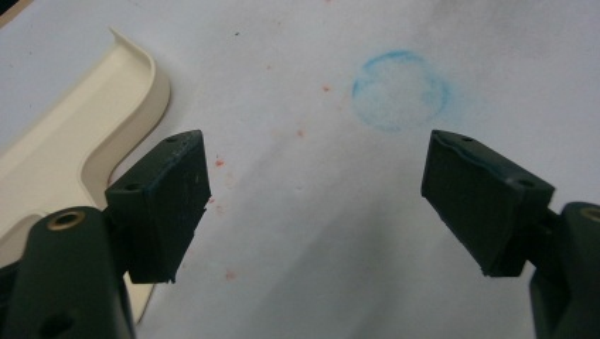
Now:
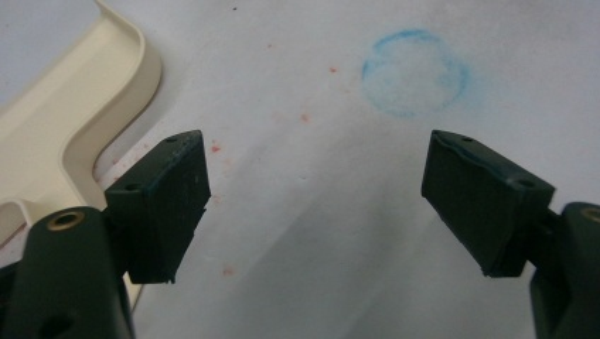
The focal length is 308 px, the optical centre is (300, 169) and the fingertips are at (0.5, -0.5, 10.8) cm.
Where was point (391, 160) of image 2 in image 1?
[379, 171]
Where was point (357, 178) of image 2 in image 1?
[348, 188]
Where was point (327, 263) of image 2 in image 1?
[321, 267]
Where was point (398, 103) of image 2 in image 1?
[385, 119]
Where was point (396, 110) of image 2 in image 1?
[384, 125]
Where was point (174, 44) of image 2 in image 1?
[182, 67]
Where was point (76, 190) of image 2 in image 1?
[92, 202]
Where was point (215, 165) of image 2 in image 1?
[219, 178]
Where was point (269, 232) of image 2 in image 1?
[268, 239]
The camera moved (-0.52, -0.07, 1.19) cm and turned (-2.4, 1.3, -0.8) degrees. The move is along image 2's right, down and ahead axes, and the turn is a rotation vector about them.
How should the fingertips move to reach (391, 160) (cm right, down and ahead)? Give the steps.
In image 1: (379, 171)
Lens distortion: small
Without the rotation = (379, 171) rotated by (2.4, -1.3, 0.8) degrees = (372, 159)
Shift in x = 372 − 391 = -19 px
Pixels from centre = 372 − 300 = 72 px
Depth = (focal length × move right − pixels from centre × move ahead) / shift = (308 × (-0.52) − 72 × 1.19) / (-19) = (-160.16 − 85.68) / (-19) = -245.84 / (-19) = 12.9 cm
Right of the camera = (x − centre x) × depth / focal length = (391 − 300) × 12.9 / 308 = 3.8 cm
Down from the camera = (y − centre y) × depth / focal length = (160 − 169) × 12.9 / 308 = -0.4 cm
From the fingertips = (right, down, depth) − fingertips = (3.8, -0.4, 12.9) − (0.5, -0.5, 10.8) = (3.3, 0.1, 2.1) cm
If I closed now, would that point be between the fingertips? no
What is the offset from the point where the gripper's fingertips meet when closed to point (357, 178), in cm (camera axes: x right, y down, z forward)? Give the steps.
In image 1: (348, 188)
Lens distortion: small
Without the rotation = (348, 188) rotated by (2.4, -1.3, 0.8) degrees = (341, 176)
Shift in x = 341 − 357 = -16 px
Pixels from centre = 341 − 300 = 41 px
Depth = (focal length × move right − pixels from centre × move ahead) / shift = (308 × (-0.52) − 41 × 1.19) / (-16) = (-160.16 − 48.79) / (-16) = -208.95 / (-16) = 13.1 cm
Right of the camera = (x − centre x) × depth / focal length = (357 − 300) × 13.1 / 308 = 2.4 cm
Down from the camera = (y − centre y) × depth / focal length = (178 − 169) × 13.1 / 308 = 0.4 cm
From the fingertips = (right, down, depth) − fingertips = (2.4, 0.4, 13.1) − (0.5, -0.5, 10.8) = (1.9, 0.9, 2.3) cm
If I closed now, would that point be between the fingertips? no
